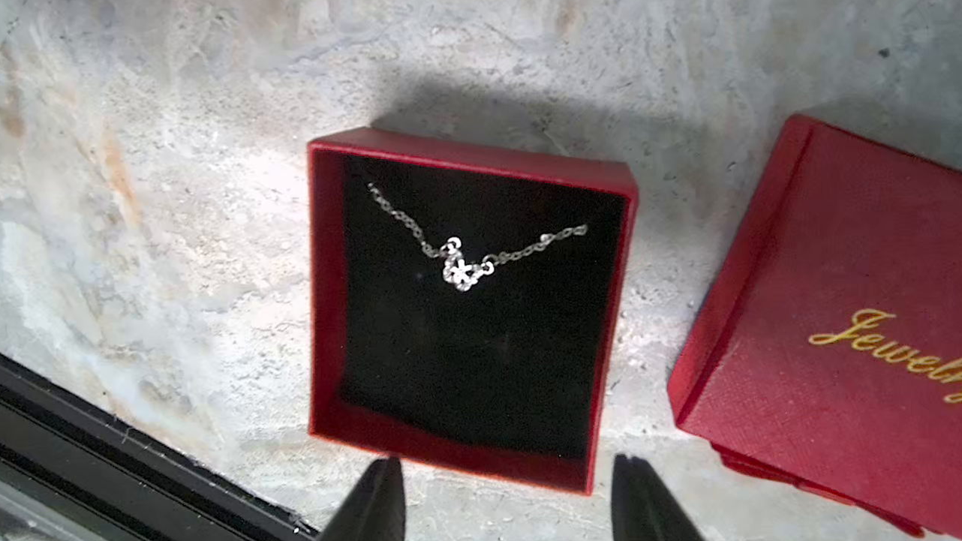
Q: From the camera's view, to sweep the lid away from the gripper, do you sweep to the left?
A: no
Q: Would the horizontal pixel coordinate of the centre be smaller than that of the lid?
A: yes
